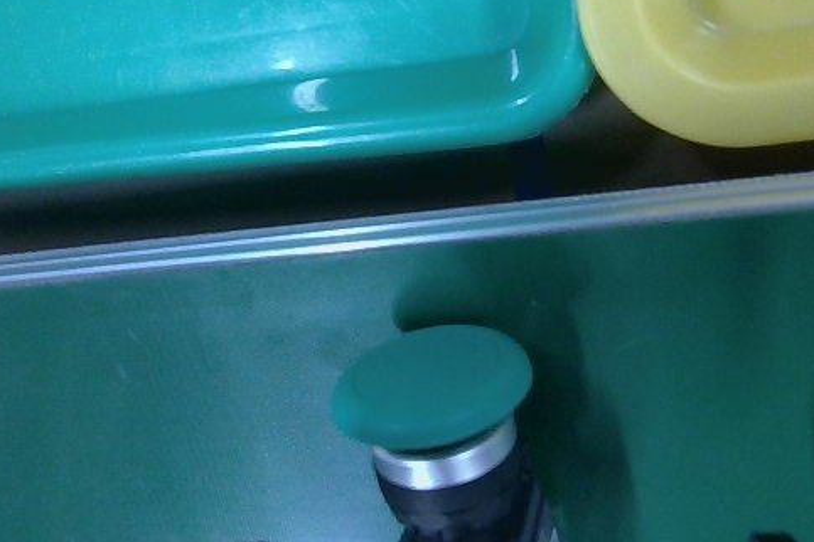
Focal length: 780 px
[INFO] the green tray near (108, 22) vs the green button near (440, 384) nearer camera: the green button
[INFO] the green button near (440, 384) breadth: 3.9cm
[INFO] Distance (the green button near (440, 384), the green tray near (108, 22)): 16.3cm
